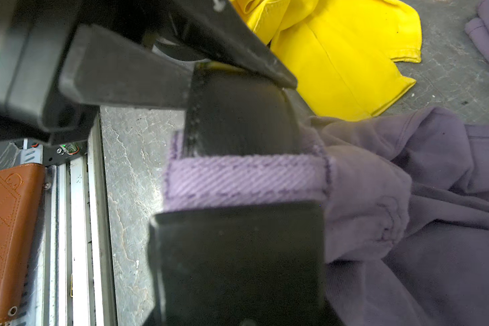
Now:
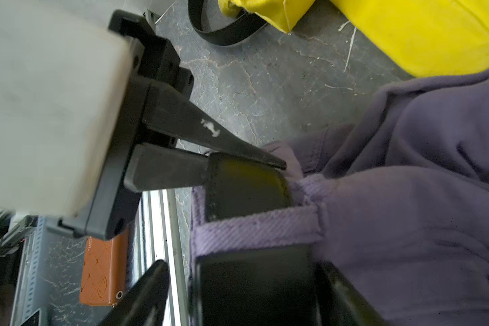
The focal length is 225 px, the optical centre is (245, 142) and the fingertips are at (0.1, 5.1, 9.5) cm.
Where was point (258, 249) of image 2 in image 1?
[255, 204]
